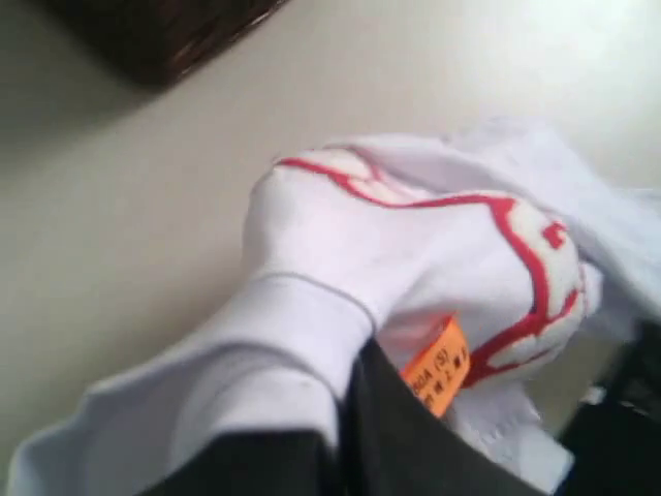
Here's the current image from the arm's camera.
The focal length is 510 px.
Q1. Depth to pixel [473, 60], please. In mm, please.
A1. I'd say 481 mm.

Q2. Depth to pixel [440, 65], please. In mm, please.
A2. I'd say 471 mm.

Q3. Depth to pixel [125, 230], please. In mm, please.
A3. I'd say 370 mm.

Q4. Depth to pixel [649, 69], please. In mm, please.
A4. I'd say 524 mm.

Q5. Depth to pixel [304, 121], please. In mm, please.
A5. I'd say 425 mm.

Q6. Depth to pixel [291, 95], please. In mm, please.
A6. I'd say 429 mm.

